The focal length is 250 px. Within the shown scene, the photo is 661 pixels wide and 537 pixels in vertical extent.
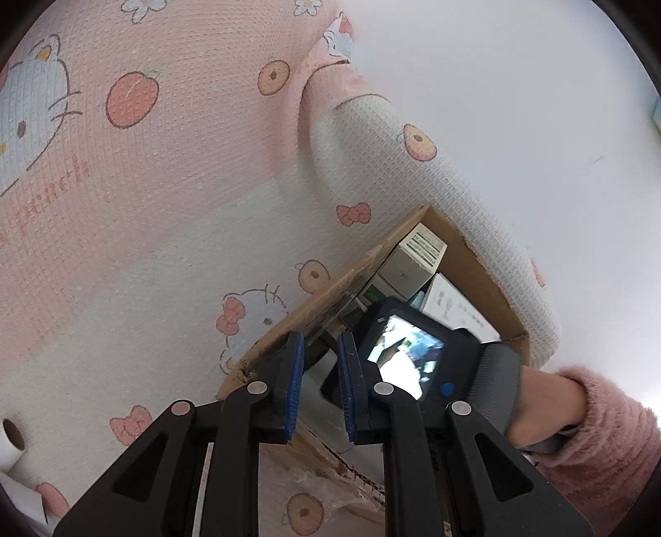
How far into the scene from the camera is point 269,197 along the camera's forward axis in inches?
15.19

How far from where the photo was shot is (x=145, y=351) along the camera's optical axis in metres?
0.232

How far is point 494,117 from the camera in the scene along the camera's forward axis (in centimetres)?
28.8

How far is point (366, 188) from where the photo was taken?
1.120 ft

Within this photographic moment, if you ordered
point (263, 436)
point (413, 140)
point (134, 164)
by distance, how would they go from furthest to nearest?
point (413, 140)
point (134, 164)
point (263, 436)

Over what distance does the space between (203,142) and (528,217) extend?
0.526 metres

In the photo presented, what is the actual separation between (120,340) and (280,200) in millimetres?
316

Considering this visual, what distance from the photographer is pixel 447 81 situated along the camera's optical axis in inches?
11.52

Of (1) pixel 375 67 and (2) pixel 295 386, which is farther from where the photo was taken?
(1) pixel 375 67

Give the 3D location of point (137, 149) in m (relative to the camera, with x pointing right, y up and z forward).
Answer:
(-0.217, 0.147, 0.202)

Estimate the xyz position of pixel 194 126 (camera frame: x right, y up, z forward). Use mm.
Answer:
(-167, 192, 248)

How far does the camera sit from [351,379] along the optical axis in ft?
0.277

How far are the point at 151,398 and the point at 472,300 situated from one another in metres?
0.432

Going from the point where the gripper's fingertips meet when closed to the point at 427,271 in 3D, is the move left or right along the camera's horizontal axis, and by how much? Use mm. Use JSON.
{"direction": "right", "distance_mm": 103}

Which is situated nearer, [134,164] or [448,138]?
[134,164]

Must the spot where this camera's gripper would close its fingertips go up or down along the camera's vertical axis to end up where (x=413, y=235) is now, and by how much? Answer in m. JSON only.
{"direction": "up", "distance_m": 0.083}

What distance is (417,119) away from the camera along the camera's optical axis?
345mm

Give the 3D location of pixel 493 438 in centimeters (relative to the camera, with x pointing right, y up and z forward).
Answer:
(4.9, -4.7, 5.1)

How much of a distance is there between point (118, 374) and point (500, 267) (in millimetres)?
498

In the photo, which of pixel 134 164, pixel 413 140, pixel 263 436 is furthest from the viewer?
pixel 413 140

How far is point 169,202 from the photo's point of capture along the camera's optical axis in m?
0.271

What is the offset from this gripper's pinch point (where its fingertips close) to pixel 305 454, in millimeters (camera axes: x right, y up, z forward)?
(-10, -51, -30)

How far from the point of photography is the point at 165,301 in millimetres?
269

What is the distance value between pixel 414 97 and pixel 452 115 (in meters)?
0.070

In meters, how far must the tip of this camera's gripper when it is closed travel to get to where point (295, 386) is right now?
0.047

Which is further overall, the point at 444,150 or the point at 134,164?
the point at 444,150

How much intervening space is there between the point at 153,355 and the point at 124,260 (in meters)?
0.123
